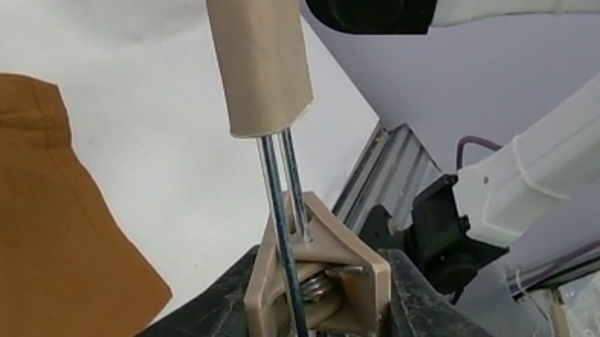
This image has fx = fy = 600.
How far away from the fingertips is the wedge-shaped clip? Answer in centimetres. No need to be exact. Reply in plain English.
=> From the end effector fingertips to the wedge-shaped clip it is 2 cm.
